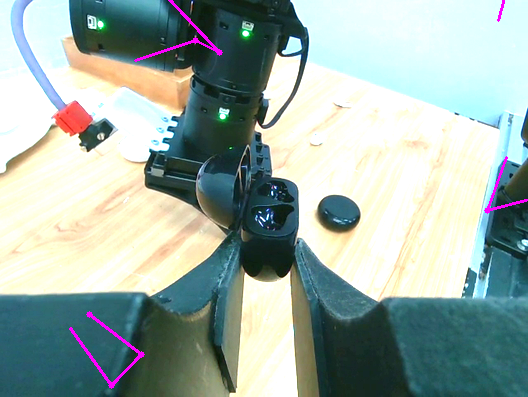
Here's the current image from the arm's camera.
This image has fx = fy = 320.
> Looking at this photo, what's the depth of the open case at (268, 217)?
115 millimetres
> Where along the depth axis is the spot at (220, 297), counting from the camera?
81 millimetres
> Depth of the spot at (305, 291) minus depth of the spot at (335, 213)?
-273 millimetres
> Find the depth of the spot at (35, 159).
395 millimetres
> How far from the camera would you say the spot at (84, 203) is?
353 millimetres
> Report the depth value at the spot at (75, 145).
422 millimetres
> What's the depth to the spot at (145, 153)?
404 millimetres
